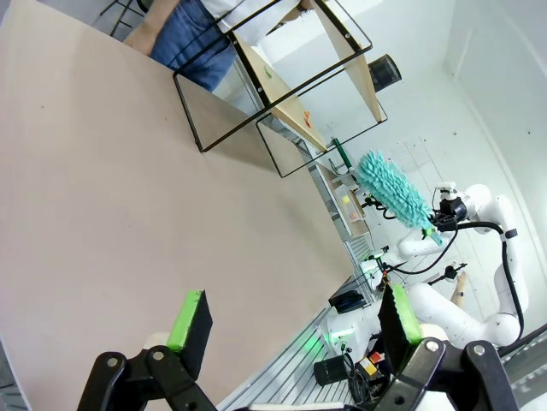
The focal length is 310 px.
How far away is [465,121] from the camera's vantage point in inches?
126.79

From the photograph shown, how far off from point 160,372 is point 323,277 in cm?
77.5

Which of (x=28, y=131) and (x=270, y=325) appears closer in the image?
(x=28, y=131)

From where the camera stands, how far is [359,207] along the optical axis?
2424mm

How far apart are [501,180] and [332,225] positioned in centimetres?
312.0

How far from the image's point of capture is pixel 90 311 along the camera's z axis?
236 millimetres

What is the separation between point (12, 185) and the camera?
0.210 metres

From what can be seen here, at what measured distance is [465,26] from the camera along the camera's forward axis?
222.9cm

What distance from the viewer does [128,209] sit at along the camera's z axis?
34.0cm

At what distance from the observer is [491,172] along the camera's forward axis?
10.099 ft

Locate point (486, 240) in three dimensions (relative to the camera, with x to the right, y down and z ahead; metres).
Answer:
(2.581, 0.363, 3.121)

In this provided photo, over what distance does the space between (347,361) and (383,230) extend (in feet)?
10.022

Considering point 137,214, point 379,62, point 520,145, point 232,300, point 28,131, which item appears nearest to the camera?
point 28,131

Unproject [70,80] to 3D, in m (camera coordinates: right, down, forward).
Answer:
(-0.271, -0.172, 0.325)

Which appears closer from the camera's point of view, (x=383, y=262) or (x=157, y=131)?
(x=157, y=131)

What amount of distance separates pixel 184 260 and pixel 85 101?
25.3cm

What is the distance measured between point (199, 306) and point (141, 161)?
1.074 feet

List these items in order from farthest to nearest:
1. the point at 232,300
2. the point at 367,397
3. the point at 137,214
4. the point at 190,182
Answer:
the point at 367,397 → the point at 190,182 → the point at 232,300 → the point at 137,214

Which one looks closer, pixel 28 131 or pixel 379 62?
pixel 28 131

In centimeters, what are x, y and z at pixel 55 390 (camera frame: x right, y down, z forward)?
(-16.9, 13.9, 16.6)

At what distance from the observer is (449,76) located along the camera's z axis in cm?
327.7

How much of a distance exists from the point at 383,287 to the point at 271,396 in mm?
1733

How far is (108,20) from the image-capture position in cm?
169.1
